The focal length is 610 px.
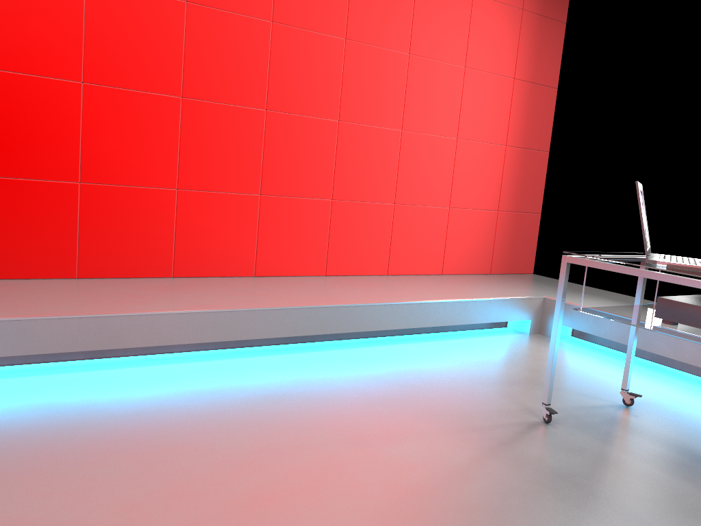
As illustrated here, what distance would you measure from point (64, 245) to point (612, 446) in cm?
270

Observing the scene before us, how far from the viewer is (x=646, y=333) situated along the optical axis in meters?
3.36

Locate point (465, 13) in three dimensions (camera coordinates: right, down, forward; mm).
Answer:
(805, -1742, 4238)

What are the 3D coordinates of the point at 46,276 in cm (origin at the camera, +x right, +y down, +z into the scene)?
(-155, 7, 310)

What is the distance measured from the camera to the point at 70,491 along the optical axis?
1.63 metres

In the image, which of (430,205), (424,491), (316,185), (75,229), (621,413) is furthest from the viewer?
(430,205)

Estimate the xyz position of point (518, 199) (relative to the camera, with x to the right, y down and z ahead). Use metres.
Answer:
(1.33, -0.50, 4.81)

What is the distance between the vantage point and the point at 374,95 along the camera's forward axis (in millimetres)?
3955

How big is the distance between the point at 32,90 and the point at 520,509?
2.81m

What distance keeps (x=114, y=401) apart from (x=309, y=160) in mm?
2011

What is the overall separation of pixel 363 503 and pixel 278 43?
108 inches

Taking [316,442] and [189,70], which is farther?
[189,70]

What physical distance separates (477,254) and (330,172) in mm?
1457

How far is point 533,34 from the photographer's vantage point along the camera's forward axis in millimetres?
4609

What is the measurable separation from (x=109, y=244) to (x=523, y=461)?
7.68 ft

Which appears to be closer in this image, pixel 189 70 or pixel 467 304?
pixel 189 70

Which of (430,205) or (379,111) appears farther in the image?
(430,205)

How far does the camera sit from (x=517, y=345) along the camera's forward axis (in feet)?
11.9

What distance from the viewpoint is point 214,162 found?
3.47 meters

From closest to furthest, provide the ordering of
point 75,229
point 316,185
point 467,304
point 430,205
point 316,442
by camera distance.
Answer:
point 316,442 → point 75,229 → point 467,304 → point 316,185 → point 430,205

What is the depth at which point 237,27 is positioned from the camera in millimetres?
3412

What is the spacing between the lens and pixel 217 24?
11.0ft

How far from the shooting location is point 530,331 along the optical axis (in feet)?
12.9
